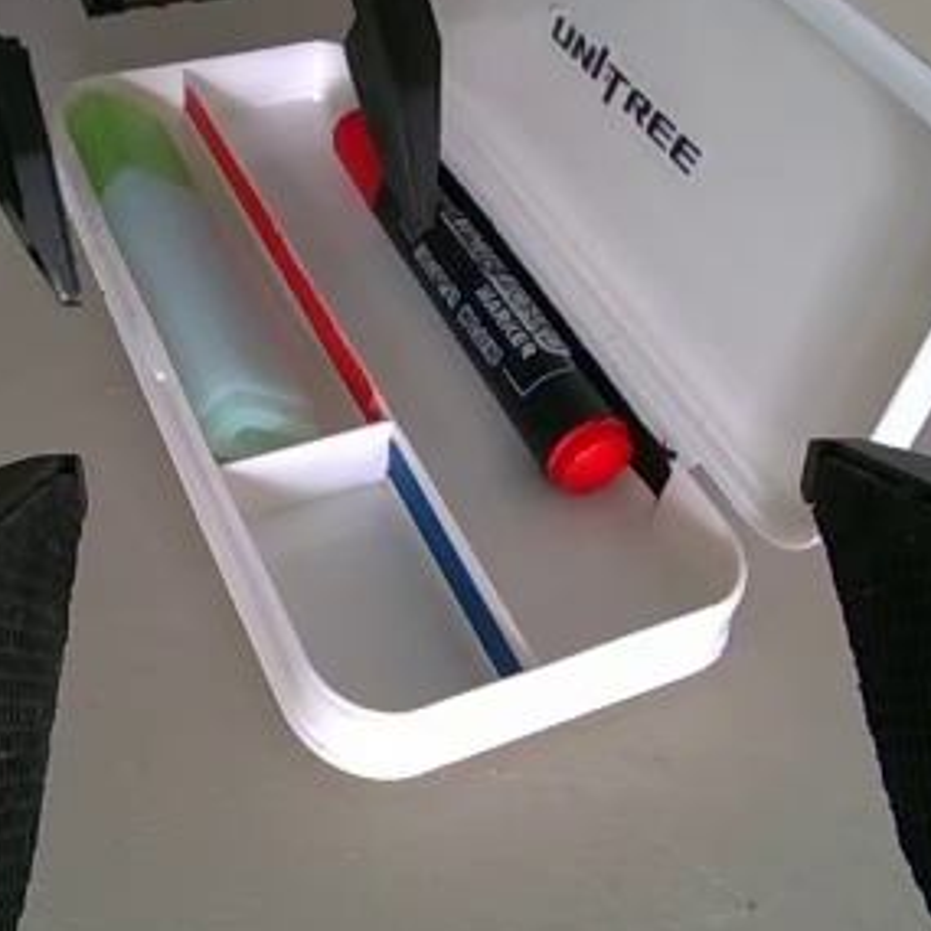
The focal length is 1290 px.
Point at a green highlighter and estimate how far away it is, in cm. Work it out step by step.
Pixel: (223, 347)
Edge pixels: (141, 291), (227, 251)
Size in the image = sqrt((227 - 141)^2 + (291 - 251)^2) = 95 px
True size: about 2.2 cm
Depth = focal length * true size / size in the image = 1290 * 2.2 / 95 = 29.9 cm
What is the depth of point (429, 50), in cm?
27.7
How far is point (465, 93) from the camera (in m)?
0.32
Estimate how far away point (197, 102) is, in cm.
32.6
